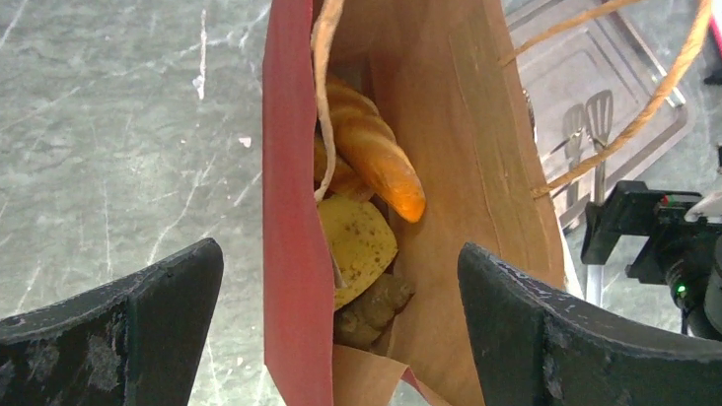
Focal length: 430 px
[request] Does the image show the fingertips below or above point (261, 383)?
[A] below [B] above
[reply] [B] above
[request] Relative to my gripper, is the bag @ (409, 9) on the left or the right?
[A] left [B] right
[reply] [B] right
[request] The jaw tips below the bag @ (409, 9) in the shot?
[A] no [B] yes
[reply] [B] yes
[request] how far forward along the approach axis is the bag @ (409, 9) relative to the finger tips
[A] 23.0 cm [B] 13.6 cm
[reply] [A] 23.0 cm
